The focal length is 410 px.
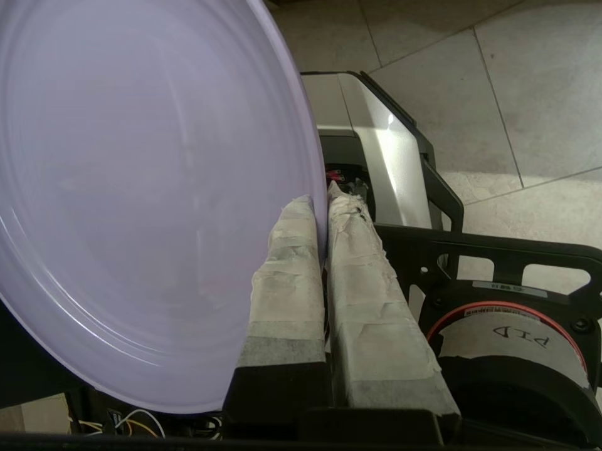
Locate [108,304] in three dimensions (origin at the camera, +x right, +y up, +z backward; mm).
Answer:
(-98, -40, -203)

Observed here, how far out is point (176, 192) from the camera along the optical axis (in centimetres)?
17.3

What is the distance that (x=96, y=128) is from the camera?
0.18m

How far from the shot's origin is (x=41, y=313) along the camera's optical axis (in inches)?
7.94

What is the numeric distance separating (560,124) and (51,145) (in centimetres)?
84.6

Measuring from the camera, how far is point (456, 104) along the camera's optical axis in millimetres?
826

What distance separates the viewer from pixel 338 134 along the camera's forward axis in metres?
0.68

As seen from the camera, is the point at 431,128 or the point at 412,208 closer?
the point at 412,208

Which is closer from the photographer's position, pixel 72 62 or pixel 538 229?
pixel 72 62

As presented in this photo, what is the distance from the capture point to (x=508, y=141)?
807 millimetres

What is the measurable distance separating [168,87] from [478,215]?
0.83 metres

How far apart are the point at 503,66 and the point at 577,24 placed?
124 millimetres

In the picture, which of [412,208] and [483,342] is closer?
[483,342]

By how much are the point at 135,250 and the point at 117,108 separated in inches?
2.60

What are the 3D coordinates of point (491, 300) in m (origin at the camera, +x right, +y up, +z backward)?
(0.110, -0.043, -0.236)

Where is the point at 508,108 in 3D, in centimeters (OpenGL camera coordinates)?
(39.9, 22.7, -79.2)

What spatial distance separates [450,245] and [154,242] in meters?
0.18

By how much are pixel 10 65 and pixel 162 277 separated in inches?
4.57

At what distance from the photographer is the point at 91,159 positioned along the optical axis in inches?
7.21

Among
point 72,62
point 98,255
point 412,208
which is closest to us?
point 72,62

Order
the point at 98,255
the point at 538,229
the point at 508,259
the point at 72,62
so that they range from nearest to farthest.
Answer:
the point at 72,62 < the point at 98,255 < the point at 508,259 < the point at 538,229

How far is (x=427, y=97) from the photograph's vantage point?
0.84 m

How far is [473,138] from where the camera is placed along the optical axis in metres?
0.83
